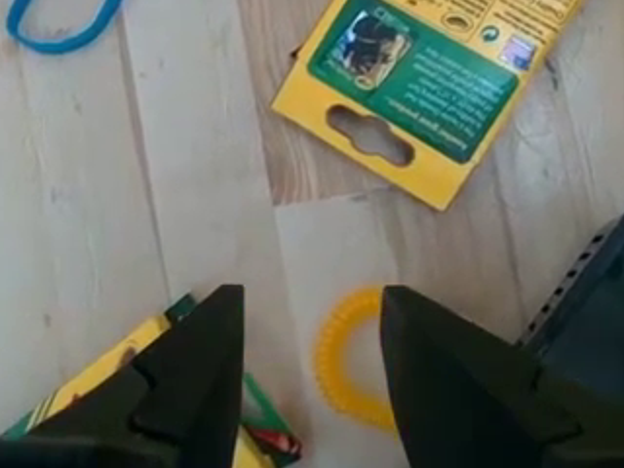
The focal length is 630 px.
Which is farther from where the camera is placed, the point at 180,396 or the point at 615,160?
the point at 615,160

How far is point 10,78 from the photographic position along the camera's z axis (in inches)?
9.18

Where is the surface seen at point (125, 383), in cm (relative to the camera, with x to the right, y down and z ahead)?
(-2.0, 1.6, 6.8)

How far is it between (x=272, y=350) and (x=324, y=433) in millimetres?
35

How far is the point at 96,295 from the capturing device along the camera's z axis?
234 mm

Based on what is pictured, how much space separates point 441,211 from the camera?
225 mm

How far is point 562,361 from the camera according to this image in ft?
0.727

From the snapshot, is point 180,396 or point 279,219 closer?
point 180,396

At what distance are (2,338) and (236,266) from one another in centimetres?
9.7

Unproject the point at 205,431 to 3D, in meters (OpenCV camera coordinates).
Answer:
(-0.012, 0.022, 0.070)

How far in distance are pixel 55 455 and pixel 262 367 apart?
0.658 feet

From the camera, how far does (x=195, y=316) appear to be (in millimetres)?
89

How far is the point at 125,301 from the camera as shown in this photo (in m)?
0.234

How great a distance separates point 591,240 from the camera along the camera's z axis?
0.729 feet

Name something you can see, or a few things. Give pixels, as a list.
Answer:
- yellow band [336,359]

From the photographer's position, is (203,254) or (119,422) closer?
(119,422)

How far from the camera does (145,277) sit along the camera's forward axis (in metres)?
0.233

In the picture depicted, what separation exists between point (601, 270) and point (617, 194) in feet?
0.206
